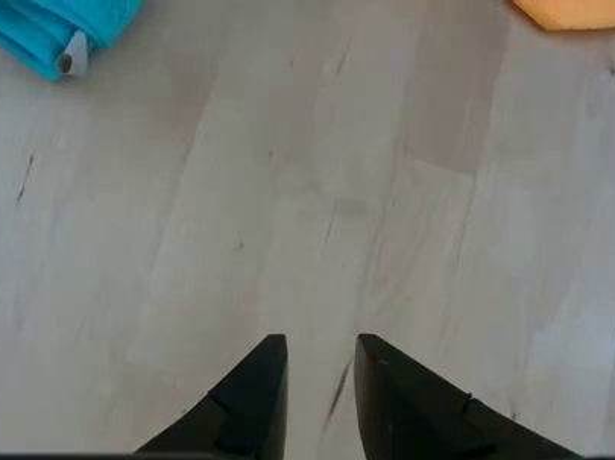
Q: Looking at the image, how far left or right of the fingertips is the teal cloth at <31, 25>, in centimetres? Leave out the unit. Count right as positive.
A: -11.5
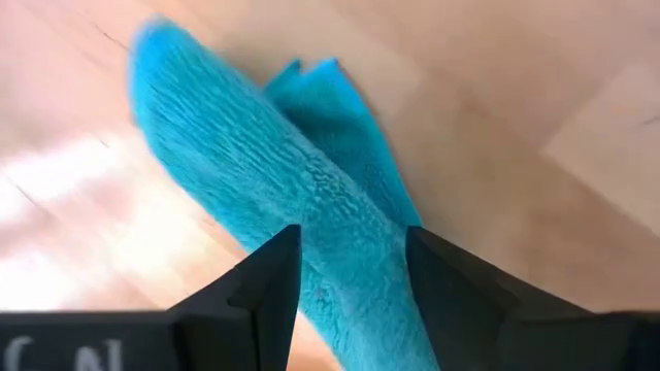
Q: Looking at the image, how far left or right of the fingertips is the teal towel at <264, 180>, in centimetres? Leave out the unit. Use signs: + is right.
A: -3.7
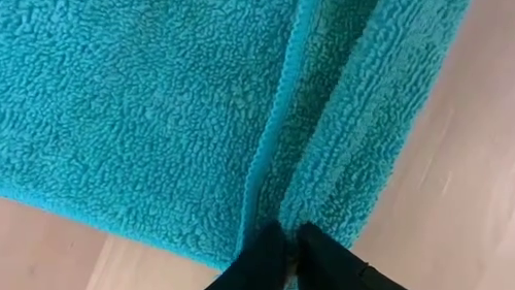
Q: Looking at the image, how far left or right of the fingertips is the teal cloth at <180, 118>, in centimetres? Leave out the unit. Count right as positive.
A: -3.8
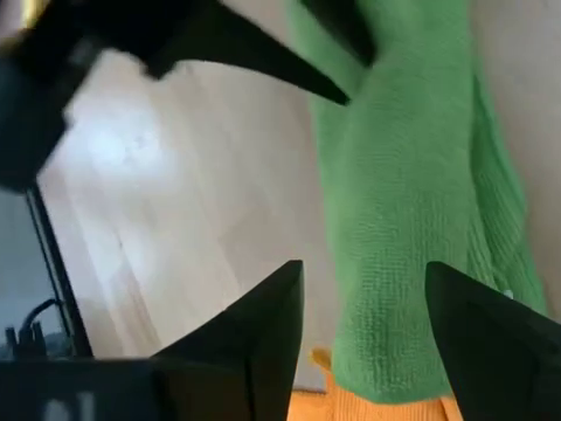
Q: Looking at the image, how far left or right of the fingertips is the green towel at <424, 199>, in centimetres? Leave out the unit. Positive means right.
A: 2.3
